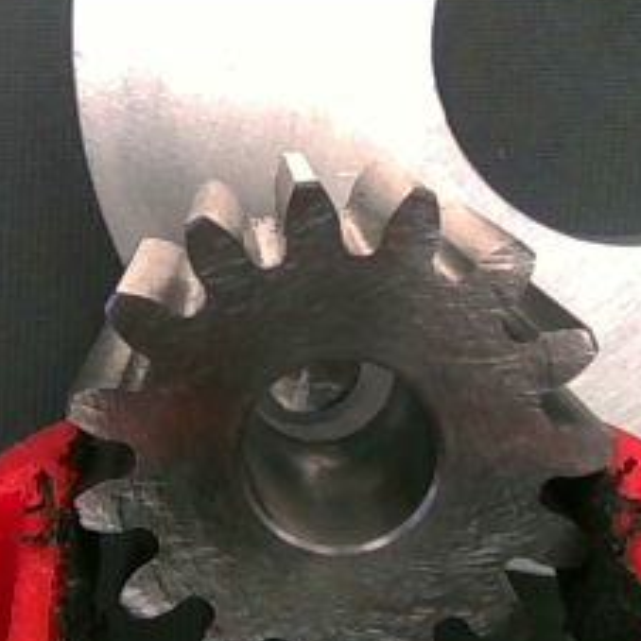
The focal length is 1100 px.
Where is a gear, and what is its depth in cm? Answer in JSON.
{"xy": [347, 424], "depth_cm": 9.6}
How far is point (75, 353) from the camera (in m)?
0.14
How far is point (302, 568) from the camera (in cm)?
8.4
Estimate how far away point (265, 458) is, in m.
0.09
